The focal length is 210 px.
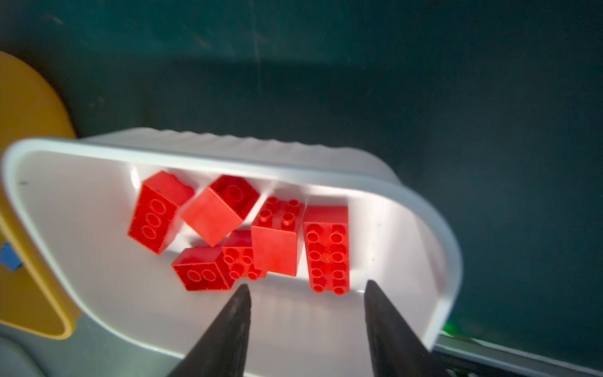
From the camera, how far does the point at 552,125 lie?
11.7 cm

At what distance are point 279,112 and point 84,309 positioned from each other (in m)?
0.206

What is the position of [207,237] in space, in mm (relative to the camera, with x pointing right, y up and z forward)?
(-69, -44, 152)

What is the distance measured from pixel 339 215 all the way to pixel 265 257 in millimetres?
61

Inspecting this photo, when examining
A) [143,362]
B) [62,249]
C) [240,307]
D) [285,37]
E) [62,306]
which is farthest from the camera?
[143,362]

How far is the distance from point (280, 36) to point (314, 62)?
0.024 metres

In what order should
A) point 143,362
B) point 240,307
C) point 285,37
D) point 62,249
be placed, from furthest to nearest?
point 143,362
point 62,249
point 285,37
point 240,307

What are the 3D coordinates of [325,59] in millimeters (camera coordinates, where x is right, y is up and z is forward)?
(14, 62, 124)

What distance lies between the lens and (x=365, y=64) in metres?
0.121

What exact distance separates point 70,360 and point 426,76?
70.5 cm

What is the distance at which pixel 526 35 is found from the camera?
104mm

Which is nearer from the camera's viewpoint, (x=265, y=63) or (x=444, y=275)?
(x=444, y=275)

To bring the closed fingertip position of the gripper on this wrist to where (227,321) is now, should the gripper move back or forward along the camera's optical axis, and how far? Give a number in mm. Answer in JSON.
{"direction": "back", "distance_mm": 24}

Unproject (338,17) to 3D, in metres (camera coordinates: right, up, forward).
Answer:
(0.020, 0.079, 0.115)

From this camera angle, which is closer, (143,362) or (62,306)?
(62,306)

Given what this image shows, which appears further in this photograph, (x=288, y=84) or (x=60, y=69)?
(x=60, y=69)

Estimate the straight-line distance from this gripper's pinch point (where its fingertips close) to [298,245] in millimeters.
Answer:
54

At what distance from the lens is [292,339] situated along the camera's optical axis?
16.4cm

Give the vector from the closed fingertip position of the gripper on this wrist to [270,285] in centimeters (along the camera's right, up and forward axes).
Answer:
(-2.9, -4.7, 10.0)

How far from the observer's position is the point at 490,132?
4.88 inches

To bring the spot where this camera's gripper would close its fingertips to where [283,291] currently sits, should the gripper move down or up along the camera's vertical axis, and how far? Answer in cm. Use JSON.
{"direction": "down", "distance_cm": 4.9}

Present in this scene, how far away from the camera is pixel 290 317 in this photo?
17.5 cm

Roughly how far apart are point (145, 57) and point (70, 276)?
156 mm

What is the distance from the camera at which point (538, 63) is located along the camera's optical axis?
0.353 ft

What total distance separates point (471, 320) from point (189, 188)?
26.2 centimetres

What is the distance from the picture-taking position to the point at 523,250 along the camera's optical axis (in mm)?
149

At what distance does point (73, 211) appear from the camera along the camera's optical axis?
0.486ft
